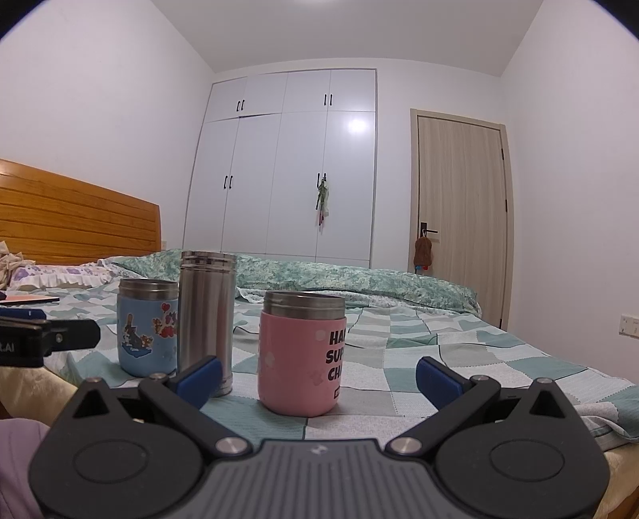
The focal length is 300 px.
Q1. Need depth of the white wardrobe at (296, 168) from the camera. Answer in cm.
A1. About 239.8 cm.

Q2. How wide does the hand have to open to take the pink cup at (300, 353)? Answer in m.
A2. I'd estimate 0.077 m.

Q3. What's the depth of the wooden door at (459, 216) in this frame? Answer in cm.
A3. Somewhere near 219.9 cm.

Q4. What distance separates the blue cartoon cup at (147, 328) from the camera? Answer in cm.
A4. 28.9 cm, roughly.

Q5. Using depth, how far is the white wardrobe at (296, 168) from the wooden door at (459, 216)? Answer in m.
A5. I get 1.434 m.

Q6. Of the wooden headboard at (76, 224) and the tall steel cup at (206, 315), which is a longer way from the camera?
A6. My answer is the wooden headboard.

